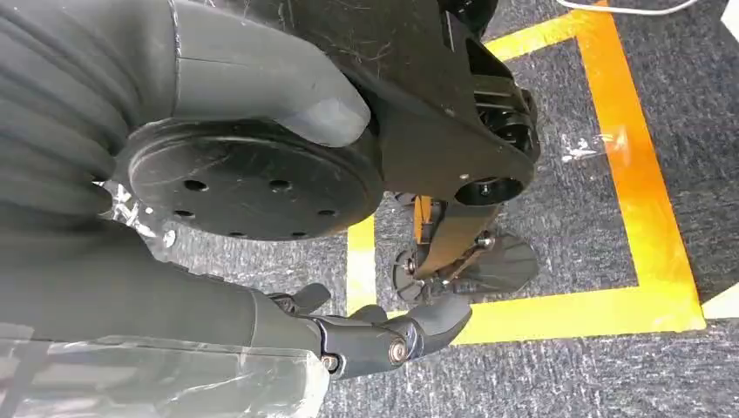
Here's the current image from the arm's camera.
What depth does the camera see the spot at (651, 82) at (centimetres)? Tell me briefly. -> The depth of the spot at (651, 82) is 62.3 cm.
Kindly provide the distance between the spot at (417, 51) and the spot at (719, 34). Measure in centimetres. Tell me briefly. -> From the spot at (417, 51) to the spot at (719, 34) it is 70.8 cm.
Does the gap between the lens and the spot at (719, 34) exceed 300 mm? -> yep
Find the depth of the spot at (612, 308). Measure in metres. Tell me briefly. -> The camera is separated from the spot at (612, 308) by 0.537 m.
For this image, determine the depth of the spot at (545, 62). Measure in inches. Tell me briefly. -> The spot at (545, 62) lies at roughly 28.6 in from the camera.
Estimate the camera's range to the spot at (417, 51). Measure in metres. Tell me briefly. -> The spot at (417, 51) has a depth from the camera of 0.191 m.
